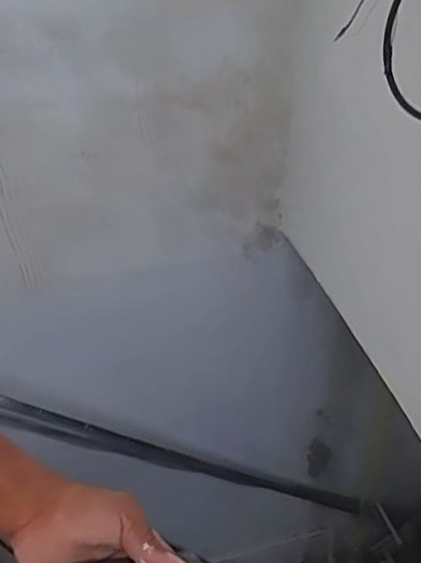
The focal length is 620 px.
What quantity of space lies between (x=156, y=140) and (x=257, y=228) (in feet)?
1.35

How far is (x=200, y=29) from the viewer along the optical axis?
4.392ft

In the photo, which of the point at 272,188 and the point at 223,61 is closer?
the point at 223,61

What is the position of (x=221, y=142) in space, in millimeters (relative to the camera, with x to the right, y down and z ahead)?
(30, -333, 1536)

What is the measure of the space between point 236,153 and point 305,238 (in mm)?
273

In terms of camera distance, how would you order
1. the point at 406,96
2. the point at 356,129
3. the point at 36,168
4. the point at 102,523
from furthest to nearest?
the point at 36,168 → the point at 356,129 → the point at 406,96 → the point at 102,523

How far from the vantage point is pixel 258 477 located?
277.5cm

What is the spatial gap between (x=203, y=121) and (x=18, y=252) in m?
0.61

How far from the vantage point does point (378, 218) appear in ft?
3.43

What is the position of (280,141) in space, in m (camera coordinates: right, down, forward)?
(0.175, -0.342, 1.556)

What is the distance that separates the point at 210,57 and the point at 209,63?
0.040 feet

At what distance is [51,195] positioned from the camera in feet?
5.22

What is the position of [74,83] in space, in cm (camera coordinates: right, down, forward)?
(-29.7, -43.4, 144.2)

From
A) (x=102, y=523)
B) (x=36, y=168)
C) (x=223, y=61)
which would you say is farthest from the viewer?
(x=36, y=168)

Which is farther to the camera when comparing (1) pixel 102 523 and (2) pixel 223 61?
(2) pixel 223 61

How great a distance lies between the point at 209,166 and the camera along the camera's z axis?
1593 mm

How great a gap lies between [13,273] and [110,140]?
18.94 inches

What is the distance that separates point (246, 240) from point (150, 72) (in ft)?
1.85

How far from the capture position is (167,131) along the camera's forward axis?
4.880 ft

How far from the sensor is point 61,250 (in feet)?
5.81

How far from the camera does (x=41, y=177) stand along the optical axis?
5.035ft

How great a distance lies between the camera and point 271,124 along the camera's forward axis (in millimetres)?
1512

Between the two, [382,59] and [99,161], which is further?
[99,161]
